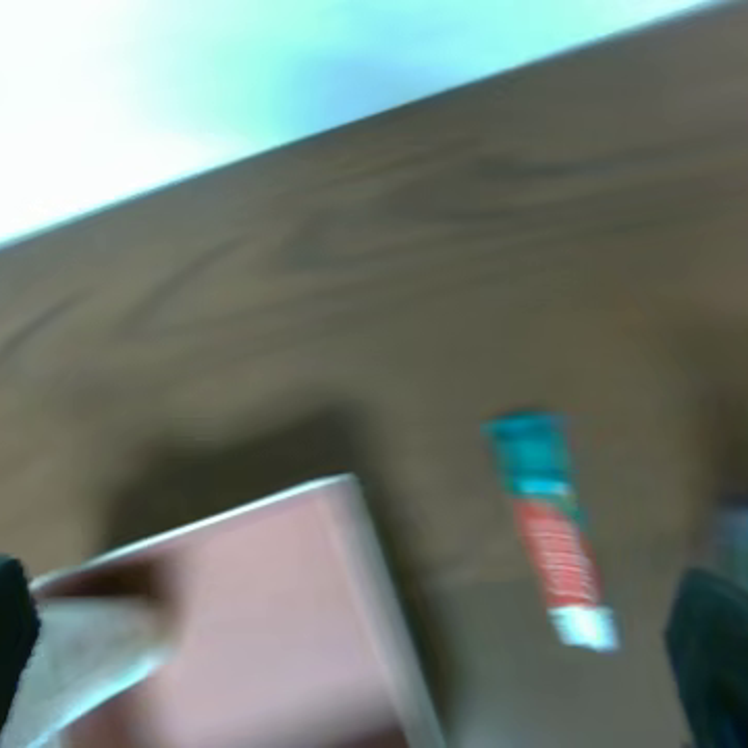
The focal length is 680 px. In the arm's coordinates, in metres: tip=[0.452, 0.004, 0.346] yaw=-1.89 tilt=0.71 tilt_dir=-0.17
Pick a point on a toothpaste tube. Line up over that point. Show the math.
Toothpaste tube: at (524, 433)
Spot straight below the gripper: (414, 574)
Offset right in the image ≈ 0.075 m
Offset up in the image ≈ 0.090 m
Image right, in the arm's axes = (cos(yaw), sin(yaw)) = (cos(-1.89), sin(-1.89)) = (-0.314, -0.949)
Image up, in the arm's axes = (-sin(yaw), cos(yaw)) = (0.949, -0.314)
Move = offset right × image right + offset up × image up = 0.075 × (-0.314, -0.949) + 0.090 × (0.949, -0.314) = (0.062, -0.099) m
Target = tip + move = (0.452, 0.004) + (0.062, -0.099) = (0.514, -0.095) m
Distance to move = √(0.062² + (-0.099)²) = 0.117 m
Lined up before moving (within 0.02 m)? 0.117 ≥ 0.02, so no
